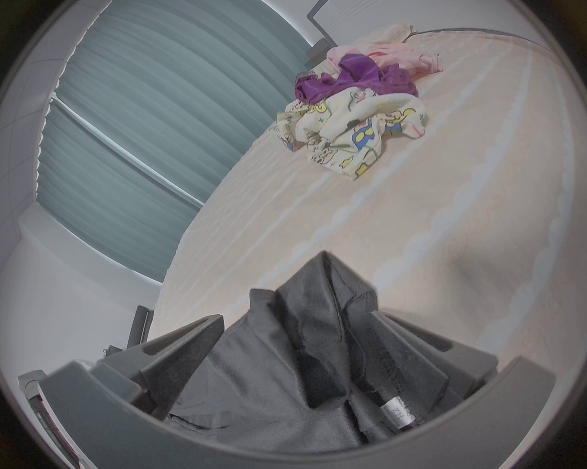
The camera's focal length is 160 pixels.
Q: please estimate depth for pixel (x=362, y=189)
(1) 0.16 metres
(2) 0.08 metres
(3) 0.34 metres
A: (1) 0.16 metres
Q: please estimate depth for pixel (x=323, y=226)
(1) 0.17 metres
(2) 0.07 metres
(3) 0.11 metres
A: (1) 0.17 metres
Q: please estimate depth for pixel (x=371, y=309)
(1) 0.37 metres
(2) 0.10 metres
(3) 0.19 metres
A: (2) 0.10 metres
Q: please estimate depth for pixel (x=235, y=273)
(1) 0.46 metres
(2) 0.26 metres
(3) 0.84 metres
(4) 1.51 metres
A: (2) 0.26 metres
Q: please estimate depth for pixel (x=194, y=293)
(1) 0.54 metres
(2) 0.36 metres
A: (2) 0.36 metres
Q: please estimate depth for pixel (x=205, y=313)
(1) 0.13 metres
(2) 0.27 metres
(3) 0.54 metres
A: (2) 0.27 metres
